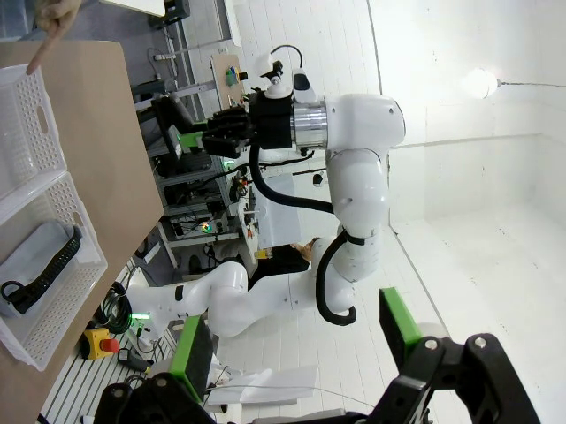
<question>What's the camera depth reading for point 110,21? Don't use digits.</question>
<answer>two hundred two centimetres</answer>
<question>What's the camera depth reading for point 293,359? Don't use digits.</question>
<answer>two hundred sixty-three centimetres</answer>
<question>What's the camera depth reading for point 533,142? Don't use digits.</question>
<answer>three hundred twenty-nine centimetres</answer>
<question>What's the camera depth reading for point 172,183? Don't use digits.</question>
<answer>two hundred fifty-three centimetres</answer>
